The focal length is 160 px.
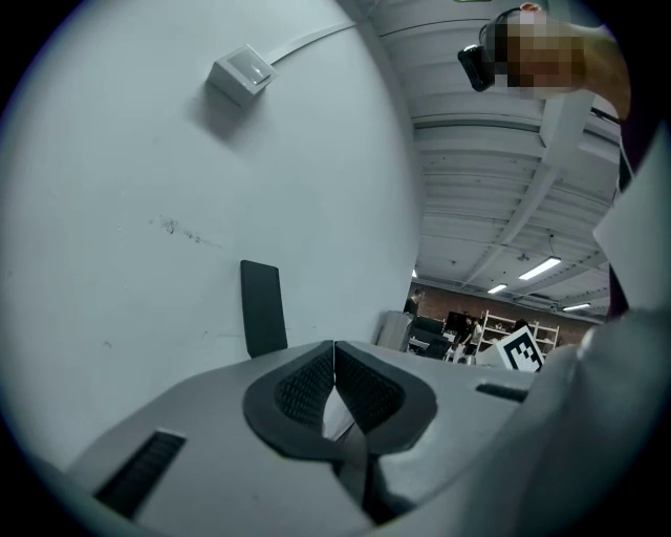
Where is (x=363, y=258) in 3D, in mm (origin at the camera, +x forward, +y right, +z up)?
(646, 113, 34)

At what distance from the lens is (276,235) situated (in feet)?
1.017

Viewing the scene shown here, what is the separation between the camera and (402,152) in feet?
2.939

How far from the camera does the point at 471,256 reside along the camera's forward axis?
3203 mm

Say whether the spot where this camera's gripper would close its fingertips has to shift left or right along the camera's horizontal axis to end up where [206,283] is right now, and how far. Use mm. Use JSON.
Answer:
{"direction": "left", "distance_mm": 218}

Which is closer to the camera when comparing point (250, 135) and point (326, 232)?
point (250, 135)

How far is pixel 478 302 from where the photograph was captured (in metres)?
4.773

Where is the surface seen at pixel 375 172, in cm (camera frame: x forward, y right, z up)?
(61.7, 17.3, 41.0)

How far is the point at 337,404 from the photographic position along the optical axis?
74.6 cm

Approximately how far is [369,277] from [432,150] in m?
1.688

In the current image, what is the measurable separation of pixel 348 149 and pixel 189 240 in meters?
0.499

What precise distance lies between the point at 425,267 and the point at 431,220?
2769mm

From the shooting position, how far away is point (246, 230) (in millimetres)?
258

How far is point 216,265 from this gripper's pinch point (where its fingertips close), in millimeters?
241

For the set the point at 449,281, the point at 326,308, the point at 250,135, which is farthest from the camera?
the point at 449,281

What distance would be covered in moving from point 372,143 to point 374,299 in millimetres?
764

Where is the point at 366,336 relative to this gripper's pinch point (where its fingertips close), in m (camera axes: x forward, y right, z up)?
(0.741, 0.166, -0.343)

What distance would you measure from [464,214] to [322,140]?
2794mm

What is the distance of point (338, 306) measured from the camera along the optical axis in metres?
0.552

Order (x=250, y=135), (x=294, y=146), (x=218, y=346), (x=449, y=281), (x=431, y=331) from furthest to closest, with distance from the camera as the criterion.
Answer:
(x=449, y=281) > (x=431, y=331) > (x=294, y=146) > (x=218, y=346) > (x=250, y=135)

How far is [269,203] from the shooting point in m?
0.284

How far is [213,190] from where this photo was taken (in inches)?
7.73

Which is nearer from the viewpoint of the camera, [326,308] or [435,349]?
[326,308]

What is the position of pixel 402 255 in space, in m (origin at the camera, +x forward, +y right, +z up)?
(1.200, 0.525, 0.091)

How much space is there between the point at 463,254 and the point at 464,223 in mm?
1346

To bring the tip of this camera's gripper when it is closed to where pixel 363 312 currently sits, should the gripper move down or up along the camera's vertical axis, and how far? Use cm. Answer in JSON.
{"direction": "down", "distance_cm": 16.7}

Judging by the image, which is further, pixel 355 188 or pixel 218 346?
pixel 355 188
